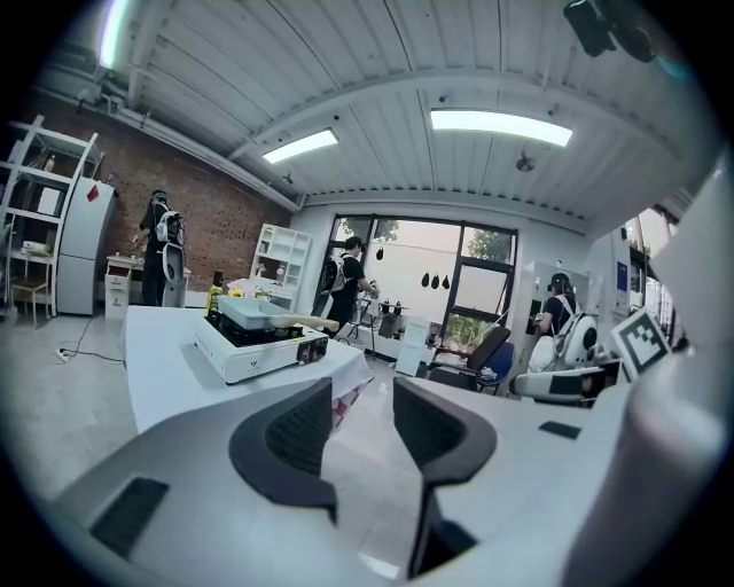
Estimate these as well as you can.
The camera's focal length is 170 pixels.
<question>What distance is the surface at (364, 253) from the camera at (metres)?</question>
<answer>About 3.349 metres from the camera.</answer>
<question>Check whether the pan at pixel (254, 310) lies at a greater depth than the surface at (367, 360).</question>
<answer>No</answer>
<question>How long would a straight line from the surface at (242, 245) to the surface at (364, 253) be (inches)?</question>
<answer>Best guess: 97.4 inches.</answer>
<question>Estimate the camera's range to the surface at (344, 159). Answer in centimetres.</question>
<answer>230.1 centimetres or so.</answer>
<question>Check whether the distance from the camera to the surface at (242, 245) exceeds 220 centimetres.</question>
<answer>Yes</answer>
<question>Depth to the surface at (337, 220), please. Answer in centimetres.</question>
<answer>Roughly 368.1 centimetres.</answer>
